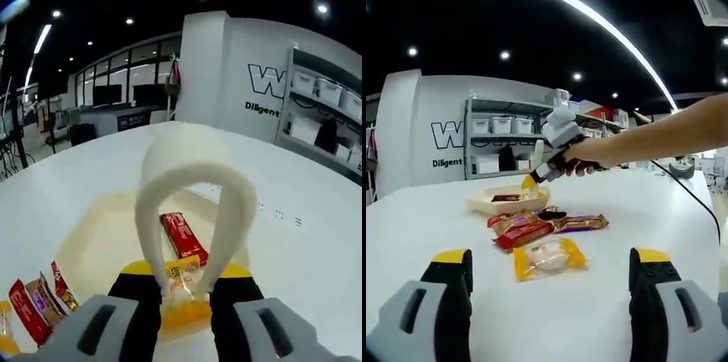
between the point at column 75, row 157 and the red packet near column 185, row 235 which is further from camera

the point at column 75, row 157

Depth reading at the cream container near column 95, row 241?

168 mm

What distance separates the point at column 69, row 106 from the camera?

3765 mm

What's the depth to the point at column 312, row 253?

167 mm

